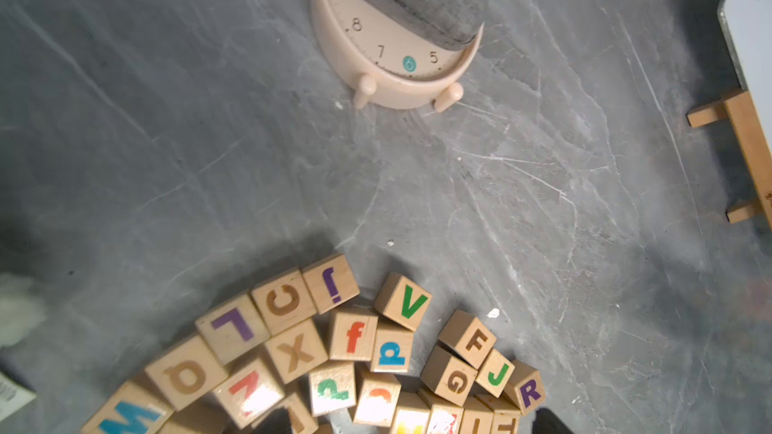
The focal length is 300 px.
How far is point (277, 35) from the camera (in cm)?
20.6
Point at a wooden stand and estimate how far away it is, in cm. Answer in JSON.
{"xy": [734, 108], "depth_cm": 35.6}
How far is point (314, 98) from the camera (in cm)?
21.7
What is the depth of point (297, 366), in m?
0.189
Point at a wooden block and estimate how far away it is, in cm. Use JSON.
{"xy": [402, 302], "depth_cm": 21.5}
